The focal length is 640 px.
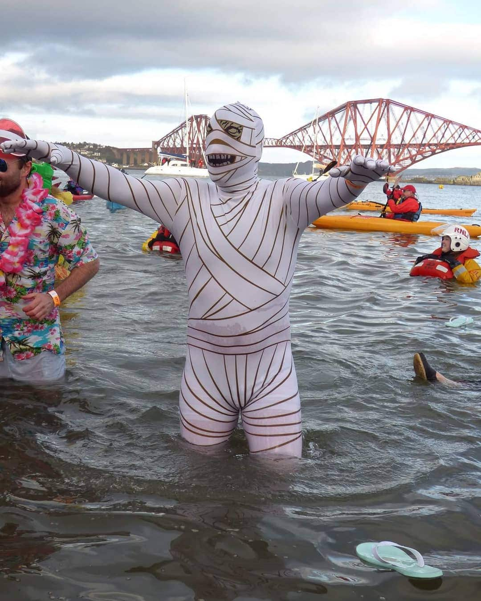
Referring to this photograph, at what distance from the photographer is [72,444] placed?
4145 millimetres

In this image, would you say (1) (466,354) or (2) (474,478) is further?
(1) (466,354)

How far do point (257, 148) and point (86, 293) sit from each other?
6.36 m

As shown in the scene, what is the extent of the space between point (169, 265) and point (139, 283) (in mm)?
1837

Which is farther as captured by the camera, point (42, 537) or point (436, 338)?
point (436, 338)

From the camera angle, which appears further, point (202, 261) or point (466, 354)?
point (466, 354)

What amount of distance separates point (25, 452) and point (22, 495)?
555 millimetres

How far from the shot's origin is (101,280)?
10.5 m

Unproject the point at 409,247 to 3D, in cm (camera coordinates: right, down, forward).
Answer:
(454, -142, 1723)

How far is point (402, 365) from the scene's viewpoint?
21.4 ft

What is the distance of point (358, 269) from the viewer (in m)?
13.0

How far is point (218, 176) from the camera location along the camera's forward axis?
3400 millimetres

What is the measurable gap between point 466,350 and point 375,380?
1.70 meters

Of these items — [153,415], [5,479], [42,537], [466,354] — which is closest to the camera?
[42,537]

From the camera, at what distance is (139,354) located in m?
6.49

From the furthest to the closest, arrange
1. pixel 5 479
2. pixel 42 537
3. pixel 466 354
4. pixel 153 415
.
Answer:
pixel 466 354 > pixel 153 415 > pixel 5 479 > pixel 42 537

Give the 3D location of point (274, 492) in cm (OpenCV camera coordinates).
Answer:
(18, 106, 351)

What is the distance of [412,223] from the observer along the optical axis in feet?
68.6

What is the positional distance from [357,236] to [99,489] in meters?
17.6

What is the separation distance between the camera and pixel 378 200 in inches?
2058

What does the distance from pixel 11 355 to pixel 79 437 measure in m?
0.72

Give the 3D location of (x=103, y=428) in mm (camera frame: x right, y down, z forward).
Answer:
(-965, 900, 4492)

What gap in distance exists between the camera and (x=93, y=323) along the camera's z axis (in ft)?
24.8
